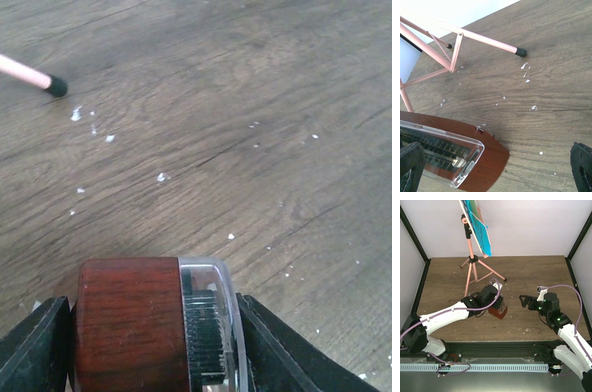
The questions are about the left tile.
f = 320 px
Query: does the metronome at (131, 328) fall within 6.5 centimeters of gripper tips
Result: yes
